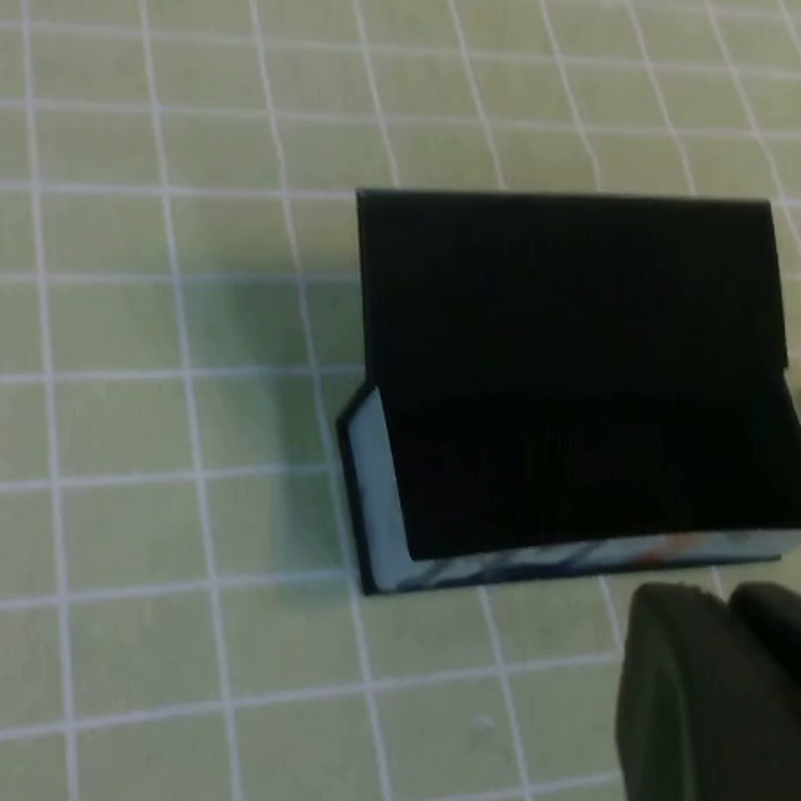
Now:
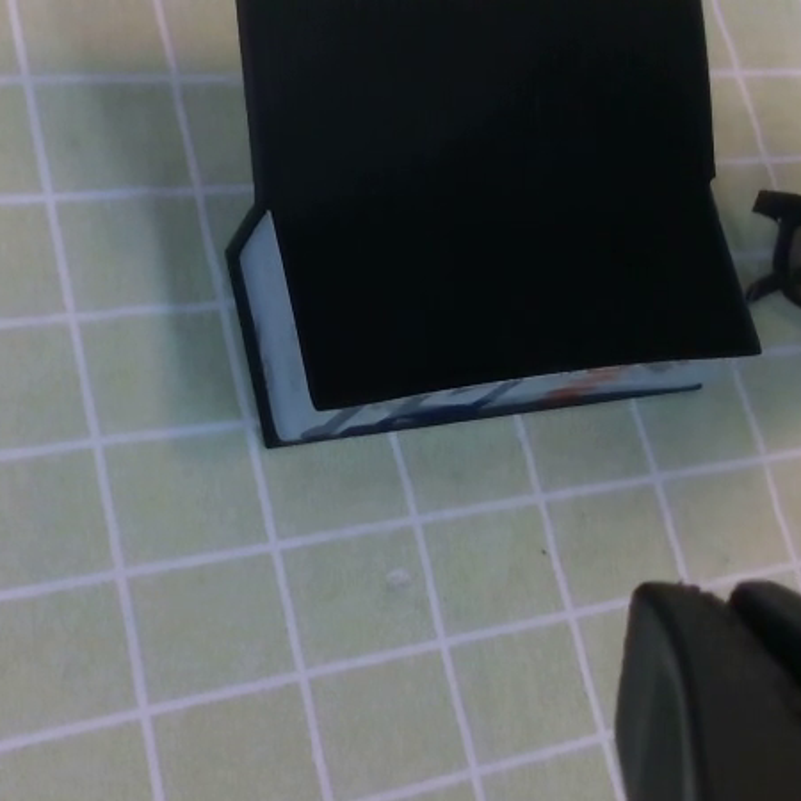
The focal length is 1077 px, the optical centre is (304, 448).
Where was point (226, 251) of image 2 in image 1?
[337, 422]
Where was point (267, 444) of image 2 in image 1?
[366, 591]
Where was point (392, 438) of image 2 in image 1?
[481, 592]
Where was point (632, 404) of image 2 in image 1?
[714, 571]
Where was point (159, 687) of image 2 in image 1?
out of view
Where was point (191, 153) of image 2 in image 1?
[307, 338]
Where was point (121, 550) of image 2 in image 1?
[230, 683]
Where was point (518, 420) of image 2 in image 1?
[602, 581]
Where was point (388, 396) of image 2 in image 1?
[480, 550]
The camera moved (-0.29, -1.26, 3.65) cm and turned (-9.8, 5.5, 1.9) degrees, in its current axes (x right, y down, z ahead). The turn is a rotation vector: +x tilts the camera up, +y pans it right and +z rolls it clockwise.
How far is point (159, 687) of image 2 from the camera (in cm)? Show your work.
Match in image 1: out of view, so can't triangulate
Depth by eye ≈ 30.4 cm
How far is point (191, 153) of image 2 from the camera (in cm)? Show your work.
Match in image 1: (307, 338)
Lens distortion: small
Corrected for the turn = (307, 338) rotated by (9.8, -5.5, -1.9) degrees = (195, 147)
Parallax in y = 147 − 153 = -6 px, too small to triangulate
Depth by eye ≈ 35.2 cm
